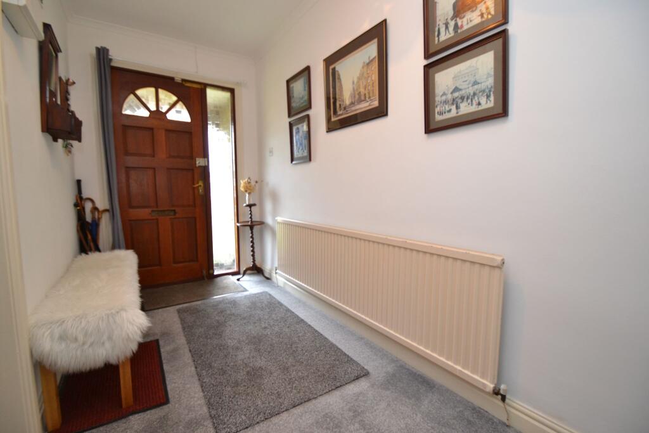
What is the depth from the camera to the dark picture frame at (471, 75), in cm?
117.8
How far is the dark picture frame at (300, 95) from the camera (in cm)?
222.1
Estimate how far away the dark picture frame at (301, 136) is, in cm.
224.7
